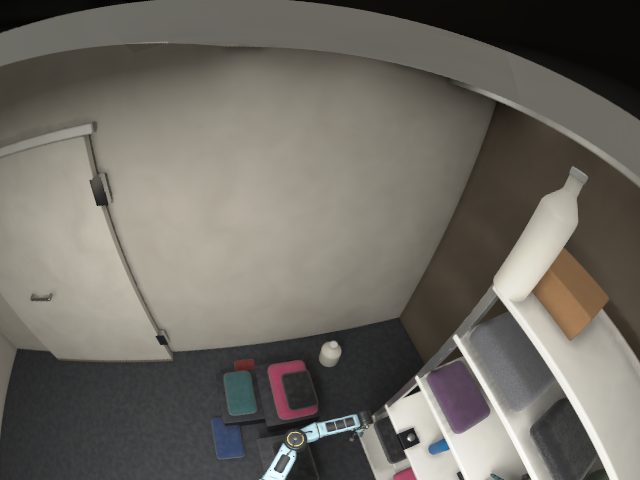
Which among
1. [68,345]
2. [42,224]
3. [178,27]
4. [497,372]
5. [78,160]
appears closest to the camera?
[178,27]

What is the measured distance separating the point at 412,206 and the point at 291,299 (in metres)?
1.140

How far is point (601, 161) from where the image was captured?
2.753 feet

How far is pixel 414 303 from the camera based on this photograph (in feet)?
8.525

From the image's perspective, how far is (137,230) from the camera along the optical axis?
133.0cm

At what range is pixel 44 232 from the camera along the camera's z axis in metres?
1.011

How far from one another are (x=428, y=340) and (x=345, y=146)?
1975mm

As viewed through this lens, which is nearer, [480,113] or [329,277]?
[480,113]

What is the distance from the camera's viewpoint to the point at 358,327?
2.711m

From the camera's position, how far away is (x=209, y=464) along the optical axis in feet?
4.803

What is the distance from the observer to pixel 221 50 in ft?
3.027

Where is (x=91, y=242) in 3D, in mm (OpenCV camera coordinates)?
(-1277, 14, 1175)

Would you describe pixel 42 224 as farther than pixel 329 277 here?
No

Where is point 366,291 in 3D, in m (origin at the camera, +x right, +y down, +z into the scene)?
(0.402, 0.445, 2.336)

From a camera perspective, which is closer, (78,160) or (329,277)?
(78,160)

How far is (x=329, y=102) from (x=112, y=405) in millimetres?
2777

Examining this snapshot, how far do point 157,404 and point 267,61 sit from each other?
2.520 meters

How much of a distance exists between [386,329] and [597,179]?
92.37 inches

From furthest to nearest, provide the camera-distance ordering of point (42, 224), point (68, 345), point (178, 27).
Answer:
point (68, 345) → point (42, 224) → point (178, 27)

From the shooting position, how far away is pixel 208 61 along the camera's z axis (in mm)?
936

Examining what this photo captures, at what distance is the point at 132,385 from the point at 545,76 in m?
2.740

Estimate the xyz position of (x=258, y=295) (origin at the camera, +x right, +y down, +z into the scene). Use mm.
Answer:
(-451, 407, 1965)

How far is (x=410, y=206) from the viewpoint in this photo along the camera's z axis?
1832mm
